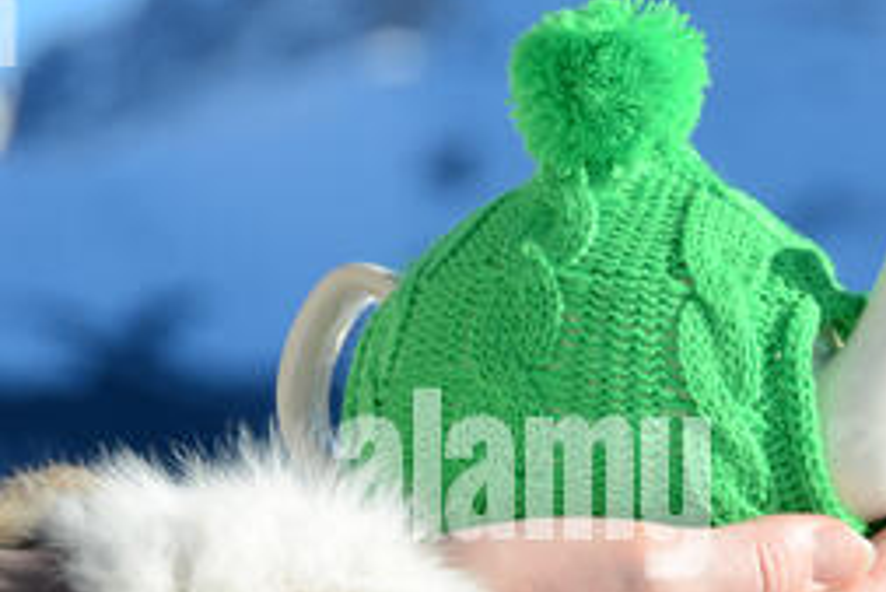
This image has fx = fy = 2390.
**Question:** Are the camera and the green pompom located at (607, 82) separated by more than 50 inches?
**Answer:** no

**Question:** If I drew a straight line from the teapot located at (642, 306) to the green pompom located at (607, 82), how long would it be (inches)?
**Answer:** 3.0 inches

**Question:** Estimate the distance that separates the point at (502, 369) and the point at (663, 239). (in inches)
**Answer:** 2.5 inches

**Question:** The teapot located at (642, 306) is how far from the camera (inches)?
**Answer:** 28.5 inches

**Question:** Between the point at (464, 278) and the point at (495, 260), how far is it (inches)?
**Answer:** 0.5 inches

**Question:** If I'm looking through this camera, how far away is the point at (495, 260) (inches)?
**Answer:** 29.6 inches

